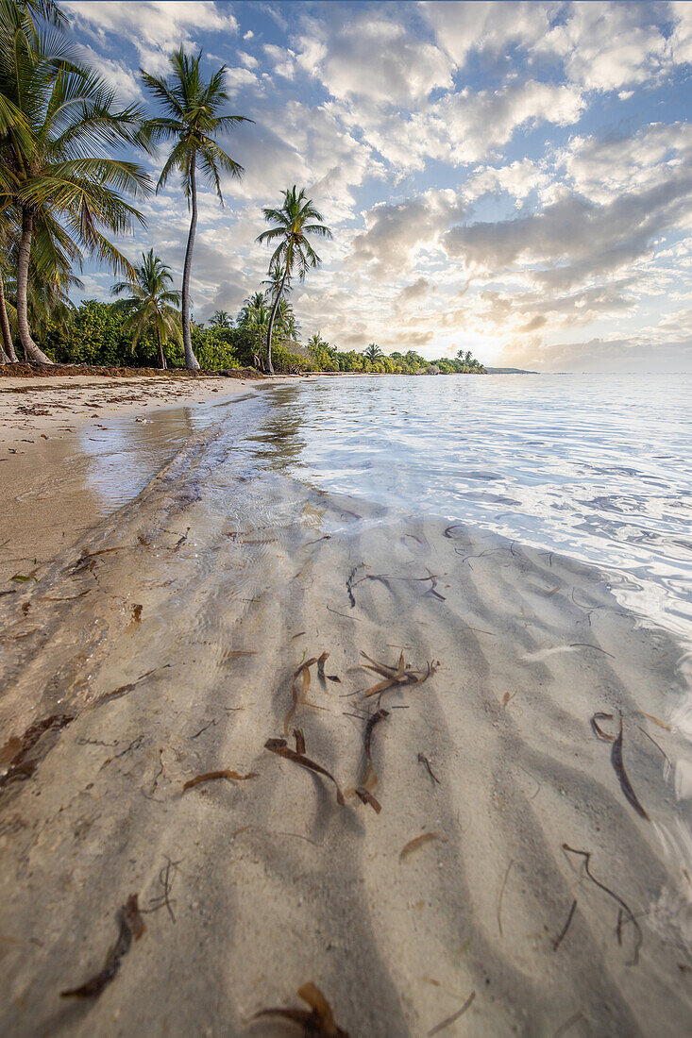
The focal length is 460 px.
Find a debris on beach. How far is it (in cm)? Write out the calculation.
Position in the image: (618, 900)
Edge pixels: (566, 843), (638, 962)
Size in pixels = sqrt((638 - 566)**2 + (962 - 843)**2) = 139 px
Actual size ~ 11.2 cm
Distance = focal length * actual size / size in pixels = 460 * 11.2 / 139 = 37.1 cm
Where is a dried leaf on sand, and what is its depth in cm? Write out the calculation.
Position in the image: (115, 952)
Edge pixels: (84, 997), (136, 895)
Size in pixels = sqrt((136 - 84)**2 + (997 - 895)**2) = 114 px
Actual size ~ 8.9 cm
Distance = focal length * actual size / size in pixels = 460 * 8.9 / 114 = 35.9 cm
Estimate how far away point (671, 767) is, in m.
0.433
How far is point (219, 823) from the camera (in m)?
0.402
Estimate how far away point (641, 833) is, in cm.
40.1
